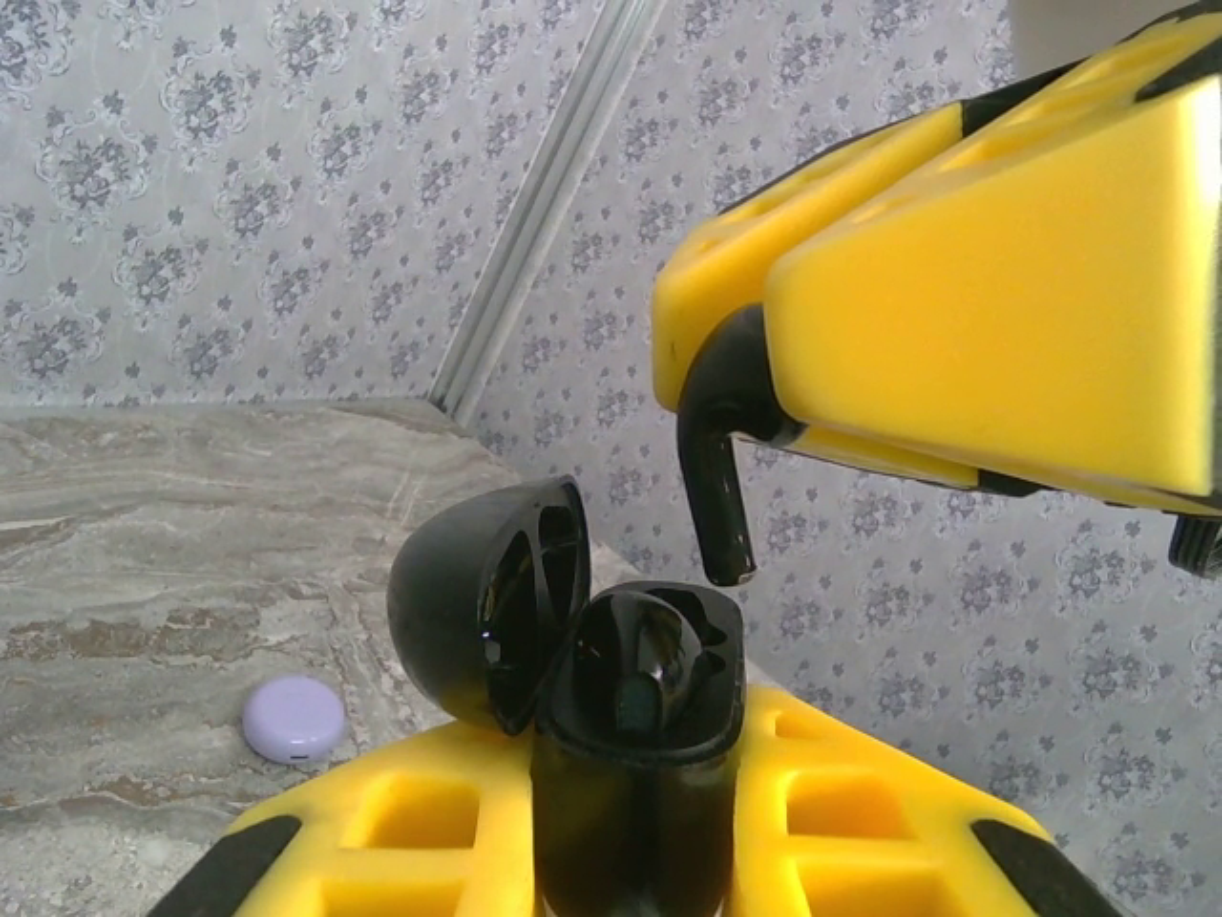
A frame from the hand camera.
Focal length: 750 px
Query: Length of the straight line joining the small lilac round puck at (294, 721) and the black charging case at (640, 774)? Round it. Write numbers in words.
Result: thirty-seven centimetres
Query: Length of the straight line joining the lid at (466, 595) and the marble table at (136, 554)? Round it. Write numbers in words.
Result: forty-seven centimetres
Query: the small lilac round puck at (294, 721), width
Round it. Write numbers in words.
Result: five centimetres
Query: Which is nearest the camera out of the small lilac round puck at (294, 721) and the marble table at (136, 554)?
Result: the small lilac round puck
